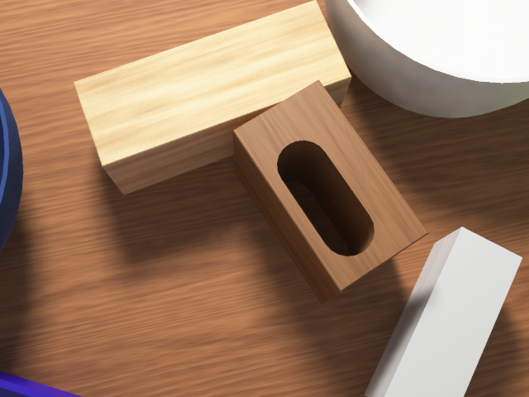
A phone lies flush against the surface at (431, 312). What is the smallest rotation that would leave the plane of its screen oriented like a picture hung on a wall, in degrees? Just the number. 90
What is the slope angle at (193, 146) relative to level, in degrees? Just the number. 90
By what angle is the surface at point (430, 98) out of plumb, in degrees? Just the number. 8
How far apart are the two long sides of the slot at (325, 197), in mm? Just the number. 22
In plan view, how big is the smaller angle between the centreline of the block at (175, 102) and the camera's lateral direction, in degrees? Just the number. 22
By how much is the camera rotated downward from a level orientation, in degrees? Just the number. 76
